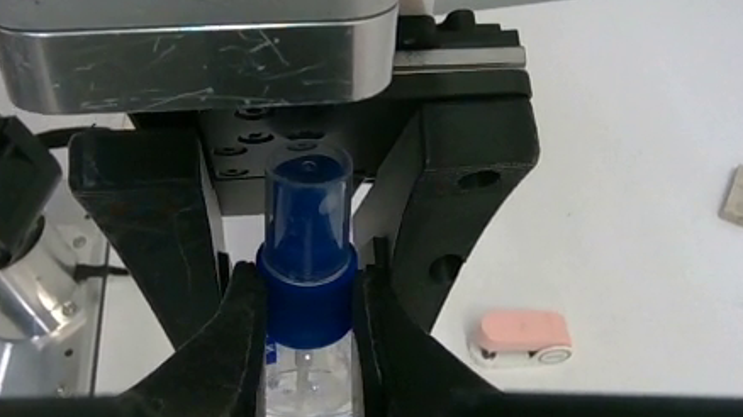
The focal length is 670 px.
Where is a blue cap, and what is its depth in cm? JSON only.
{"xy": [307, 260], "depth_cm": 13.2}
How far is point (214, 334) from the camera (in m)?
0.10
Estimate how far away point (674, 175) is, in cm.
53.6
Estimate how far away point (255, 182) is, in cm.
16.2
